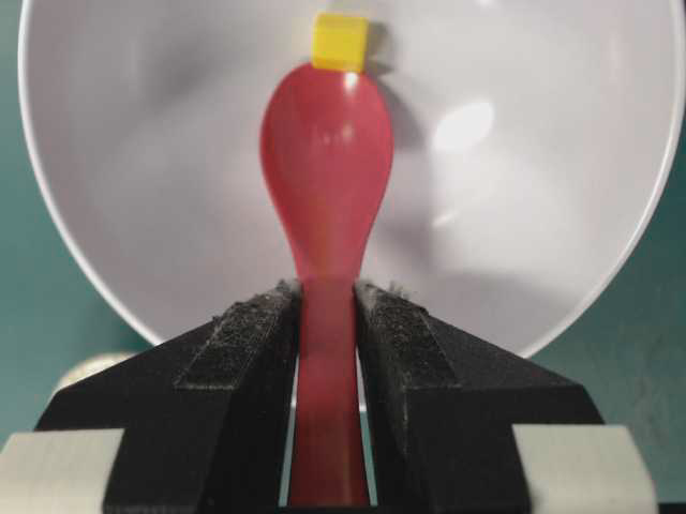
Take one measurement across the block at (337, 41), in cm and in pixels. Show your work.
True span ≈ 1.5 cm
Edge pixels: (314, 39), (366, 45)
Span in the image = √((366 - 314)² + (45 - 39)²) = 52 px
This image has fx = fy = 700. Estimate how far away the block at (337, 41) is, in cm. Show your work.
Depth = focal length × true span / span in the image = 700 × 1.5 / 52 = 20.2 cm
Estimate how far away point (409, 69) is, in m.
0.21
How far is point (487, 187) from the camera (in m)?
0.20
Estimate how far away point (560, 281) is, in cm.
17.3
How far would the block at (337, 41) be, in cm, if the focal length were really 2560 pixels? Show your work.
Depth = focal length × true span / span in the image = 2560 × 1.5 / 52 = 73.8 cm
